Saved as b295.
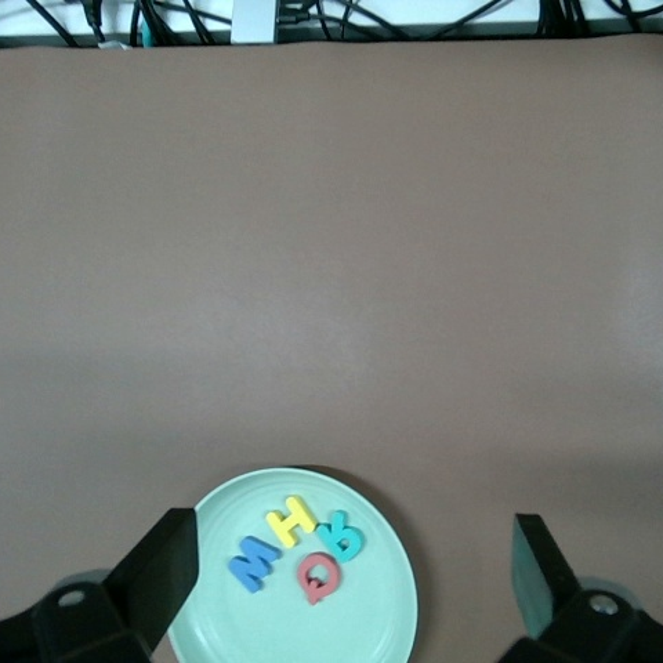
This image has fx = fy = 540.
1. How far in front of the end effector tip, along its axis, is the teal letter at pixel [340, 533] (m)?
about 0.242 meters
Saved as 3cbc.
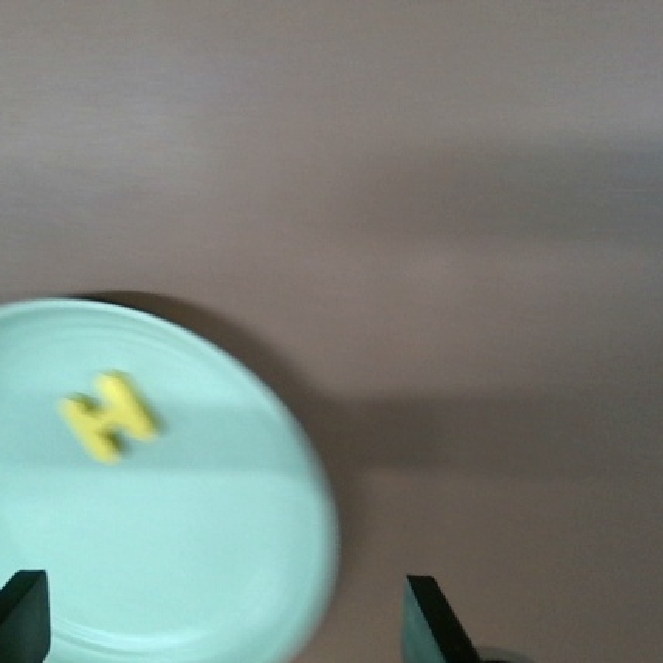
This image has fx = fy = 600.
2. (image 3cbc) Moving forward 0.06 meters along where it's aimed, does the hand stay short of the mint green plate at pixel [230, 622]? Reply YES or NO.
YES
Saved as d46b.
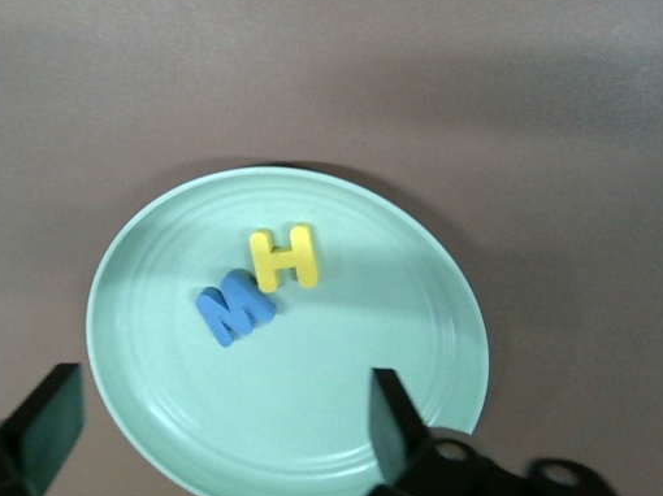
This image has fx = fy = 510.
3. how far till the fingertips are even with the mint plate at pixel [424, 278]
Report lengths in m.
about 0.077 meters
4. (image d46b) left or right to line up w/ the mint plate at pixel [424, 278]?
right
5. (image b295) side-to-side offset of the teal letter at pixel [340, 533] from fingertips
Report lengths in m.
0.028 meters left
